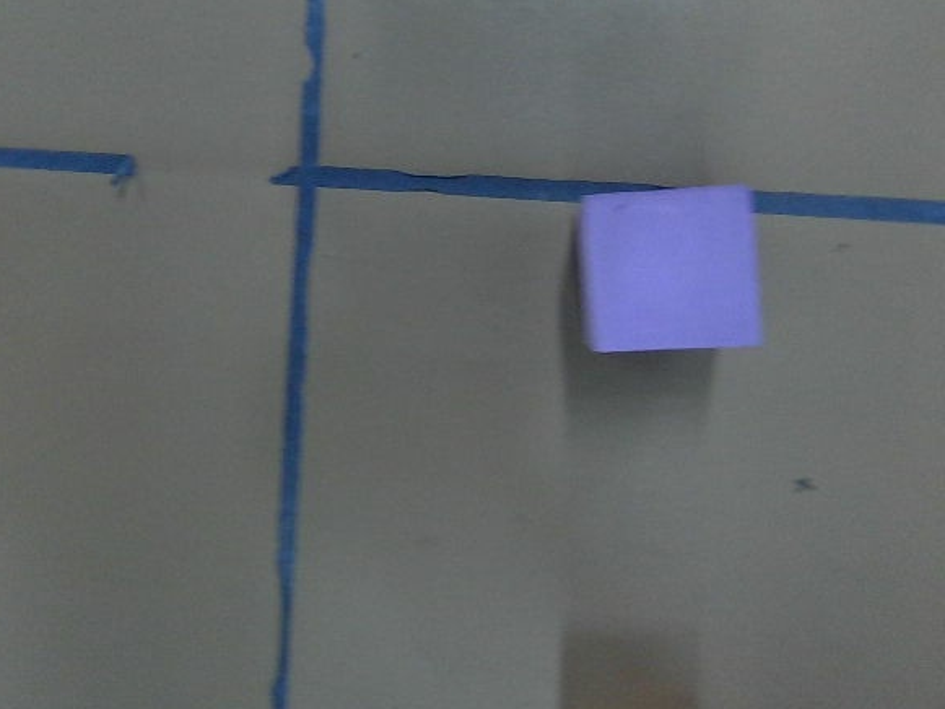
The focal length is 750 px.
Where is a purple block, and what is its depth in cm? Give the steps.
Location: (669, 257)
Edges: (582, 274), (756, 265)
Size in the image = sqrt((756 - 582)^2 + (274 - 265)^2) = 174 px
Physical size ≈ 6.3 cm
Distance from the camera = focal length * physical size / size in the image = 750 * 6.3 / 174 = 27.2 cm
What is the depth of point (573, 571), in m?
0.352
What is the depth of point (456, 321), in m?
0.354
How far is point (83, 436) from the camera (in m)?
0.382
